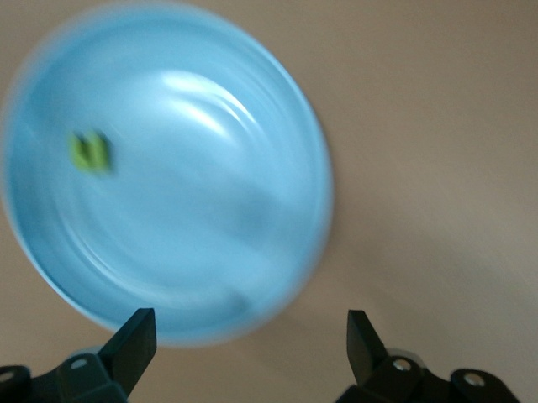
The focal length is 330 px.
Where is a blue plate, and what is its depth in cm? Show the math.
Location: (276, 126)
Edge pixels: (69, 30), (263, 322)
Size in the image = √((263 - 69)² + (322 - 30)²) = 351 px
Actual size ≈ 21.7 cm
Distance = focal length · actual size / size in the image = 330 · 21.7 / 351 = 20.4 cm
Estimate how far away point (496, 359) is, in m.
0.223
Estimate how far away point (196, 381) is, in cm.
24.5
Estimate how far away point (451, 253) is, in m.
0.212
